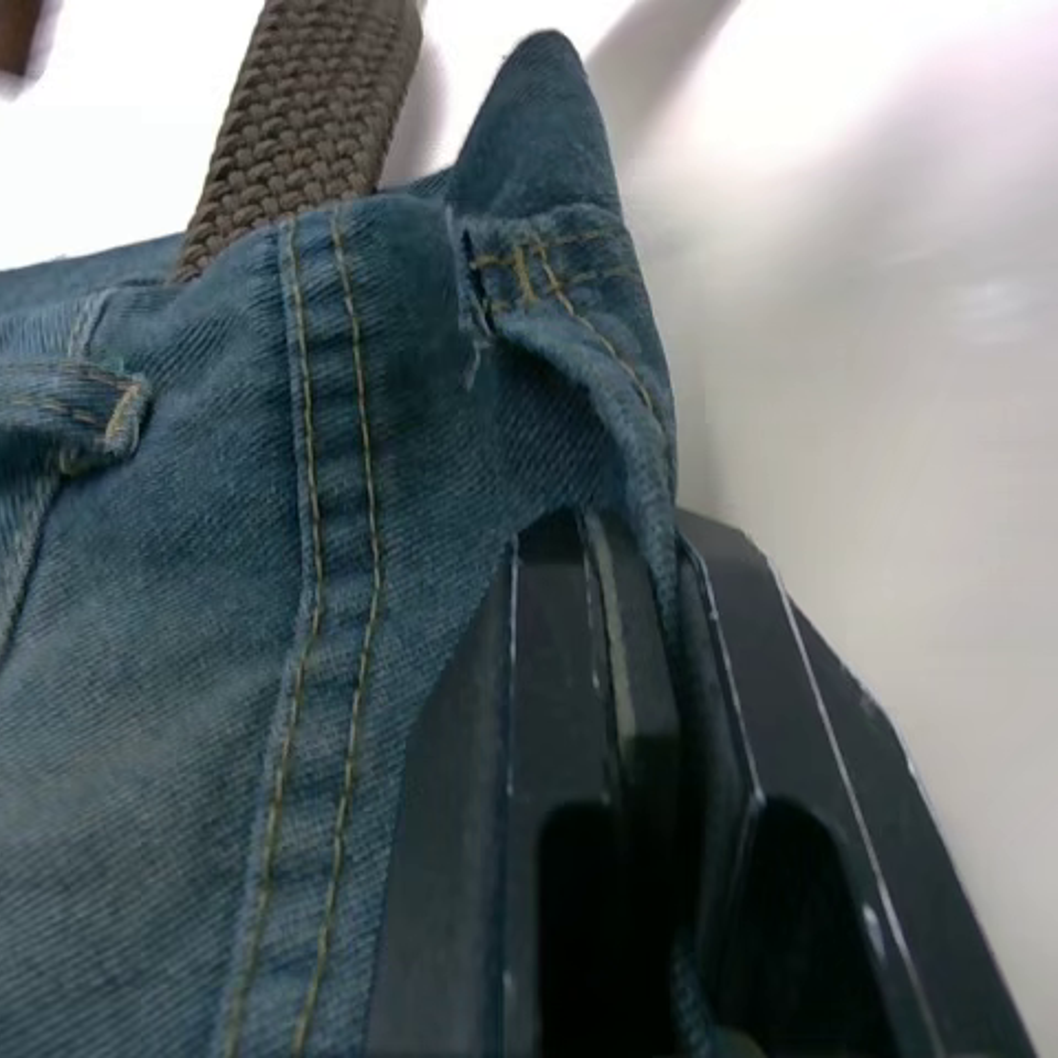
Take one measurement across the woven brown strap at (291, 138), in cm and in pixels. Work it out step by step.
Actual size ≈ 2.7 cm
Endpoints: (226, 117), (379, 167)
Size in pixels = √((379 − 226)² + (167 − 117)²) = 161 px
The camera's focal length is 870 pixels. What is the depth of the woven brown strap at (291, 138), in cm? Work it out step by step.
Depth = focal length × actual size ÷ size in pixels = 870 × 2.7 ÷ 161 = 14.6 cm
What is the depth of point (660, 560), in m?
0.073
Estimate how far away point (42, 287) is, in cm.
15.1
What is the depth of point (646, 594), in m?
0.070
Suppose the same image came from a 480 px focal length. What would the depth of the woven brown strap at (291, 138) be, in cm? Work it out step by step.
Depth = focal length × actual size ÷ size in pixels = 480 × 2.7 ÷ 161 = 8.0 cm
